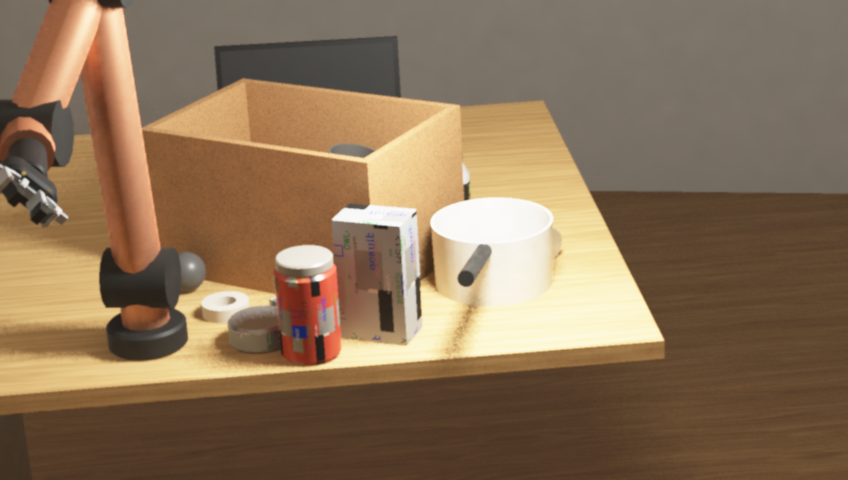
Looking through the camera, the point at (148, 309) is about 2.29m away.
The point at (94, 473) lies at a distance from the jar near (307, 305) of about 1.49m.
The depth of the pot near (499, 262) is 2.37m.
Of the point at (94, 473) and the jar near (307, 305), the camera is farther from the point at (94, 473).
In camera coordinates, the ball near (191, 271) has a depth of 2.46m.
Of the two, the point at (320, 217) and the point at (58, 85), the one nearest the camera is the point at (58, 85).
